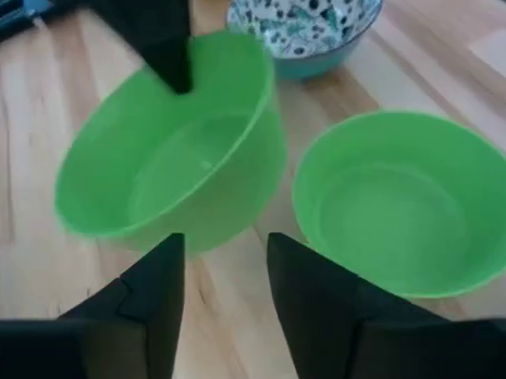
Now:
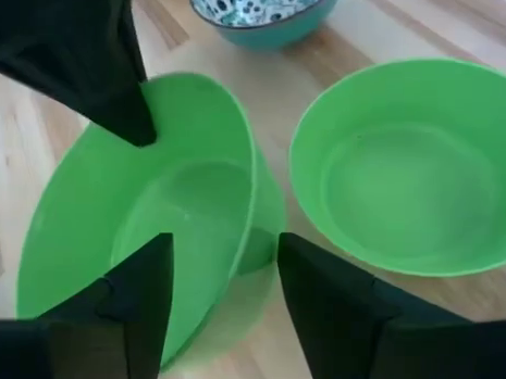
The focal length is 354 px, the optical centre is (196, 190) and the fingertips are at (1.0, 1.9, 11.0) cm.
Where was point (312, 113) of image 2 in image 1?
[320, 142]
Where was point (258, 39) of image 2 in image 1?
[280, 69]
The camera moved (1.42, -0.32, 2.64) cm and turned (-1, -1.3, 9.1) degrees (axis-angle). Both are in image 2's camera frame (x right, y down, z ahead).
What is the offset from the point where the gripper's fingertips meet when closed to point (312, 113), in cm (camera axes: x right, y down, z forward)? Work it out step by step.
Match in image 1: (320, 142)
Lens distortion: small
With the camera's turn undone = (320, 142) rotated by (1, 1.3, -9.1) degrees = (320, 115)
Shift in x = 320 - 312 = 8 px, too small to triangulate
Depth ~ 20.2 cm
Right of the camera = (x - centre x) * depth / focal length = (312 - 196) * 20.2 / 354 = 6.6 cm
Down from the camera = (y - centre y) * depth / focal length = (113 - 190) * 20.2 / 354 = -4.4 cm
From the fingertips = (right, down, depth) - fingertips = (6.6, -4.4, 20.2) - (1.0, 1.9, 11.0) = (5.6, -6.3, 9.2) cm
Would closing now pinch that exact spot? no
